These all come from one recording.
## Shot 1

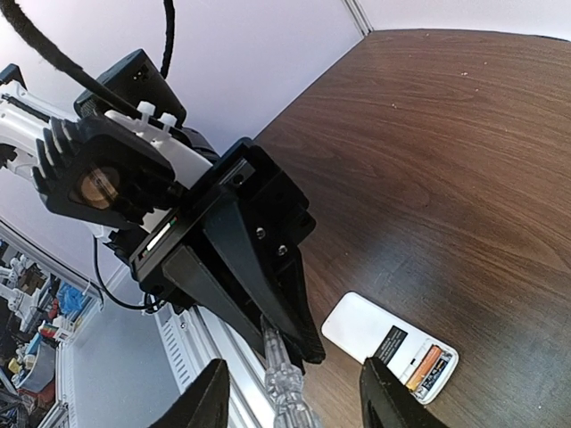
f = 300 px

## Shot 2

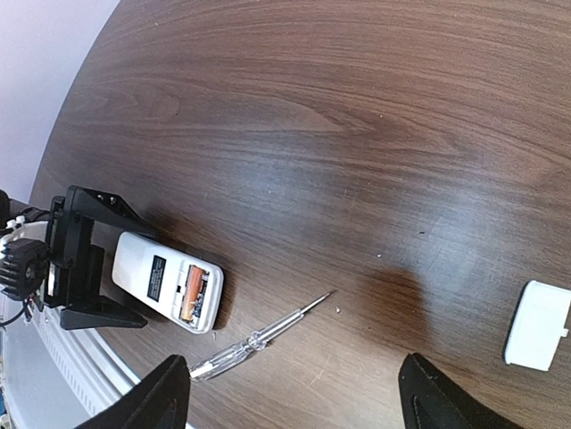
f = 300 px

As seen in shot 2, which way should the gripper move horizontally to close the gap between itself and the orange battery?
Left.
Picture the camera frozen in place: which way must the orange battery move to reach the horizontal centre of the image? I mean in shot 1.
Left.
